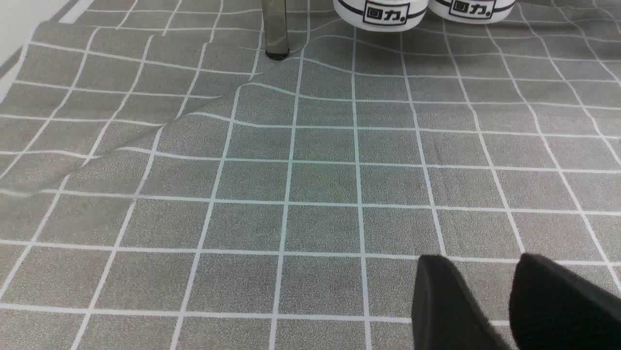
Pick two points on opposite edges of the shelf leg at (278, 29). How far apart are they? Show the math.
Real size ≈ 2.3 cm
Edges: (263, 30), (287, 29)
Size in pixels = √((287 − 263)² + (30 − 29)²) = 24 px
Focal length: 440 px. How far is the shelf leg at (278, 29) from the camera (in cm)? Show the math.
Distance = focal length × real size / size in pixels = 440 × 2.3 / 24 = 42.2 cm
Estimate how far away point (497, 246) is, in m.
0.271
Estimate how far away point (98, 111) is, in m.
0.366
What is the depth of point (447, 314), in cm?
8.8
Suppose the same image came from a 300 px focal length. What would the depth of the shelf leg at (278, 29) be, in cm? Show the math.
Distance = focal length × real size / size in pixels = 300 × 2.3 / 24 = 28.8 cm
